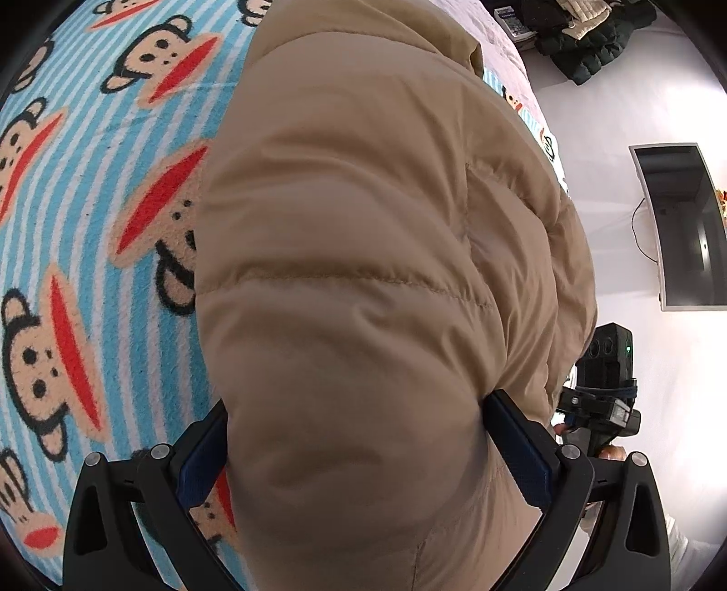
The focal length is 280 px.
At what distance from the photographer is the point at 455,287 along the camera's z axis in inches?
3.29

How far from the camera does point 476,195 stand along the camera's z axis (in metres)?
0.101

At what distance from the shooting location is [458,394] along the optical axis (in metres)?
0.085

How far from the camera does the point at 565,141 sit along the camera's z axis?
985mm

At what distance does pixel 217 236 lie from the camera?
0.254 ft

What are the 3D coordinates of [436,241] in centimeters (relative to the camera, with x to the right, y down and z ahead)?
(2.1, -2.1, 8.1)

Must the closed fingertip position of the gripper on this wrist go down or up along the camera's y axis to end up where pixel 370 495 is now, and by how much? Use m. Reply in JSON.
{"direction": "down", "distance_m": 0.020}

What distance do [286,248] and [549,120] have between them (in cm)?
175.2

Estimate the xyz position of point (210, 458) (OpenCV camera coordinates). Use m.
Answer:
(-0.050, 0.047, 0.071)

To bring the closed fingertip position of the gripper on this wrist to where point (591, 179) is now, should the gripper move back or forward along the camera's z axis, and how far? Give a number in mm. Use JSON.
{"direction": "forward", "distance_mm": 771}

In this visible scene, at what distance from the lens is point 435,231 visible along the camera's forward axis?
82 millimetres

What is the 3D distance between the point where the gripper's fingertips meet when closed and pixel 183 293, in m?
0.110

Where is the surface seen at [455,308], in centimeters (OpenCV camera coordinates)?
(2.7, -0.1, 8.2)

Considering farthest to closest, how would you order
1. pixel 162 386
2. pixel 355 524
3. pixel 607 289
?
pixel 607 289 > pixel 162 386 > pixel 355 524

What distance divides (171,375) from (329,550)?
119 mm

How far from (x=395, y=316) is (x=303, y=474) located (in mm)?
53

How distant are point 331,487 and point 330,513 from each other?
0.034ft

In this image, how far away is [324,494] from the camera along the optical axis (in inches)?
2.75

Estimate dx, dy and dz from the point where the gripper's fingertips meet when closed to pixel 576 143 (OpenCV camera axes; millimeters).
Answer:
(1069, -882, 802)

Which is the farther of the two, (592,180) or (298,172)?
(592,180)

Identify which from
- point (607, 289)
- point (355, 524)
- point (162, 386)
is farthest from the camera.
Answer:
point (607, 289)

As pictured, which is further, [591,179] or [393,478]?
[591,179]

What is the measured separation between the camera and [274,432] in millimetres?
71

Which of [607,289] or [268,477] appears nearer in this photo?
[268,477]

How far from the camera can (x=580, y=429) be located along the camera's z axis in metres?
0.174

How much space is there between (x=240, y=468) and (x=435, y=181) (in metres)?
0.119

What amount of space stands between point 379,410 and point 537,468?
0.052 meters
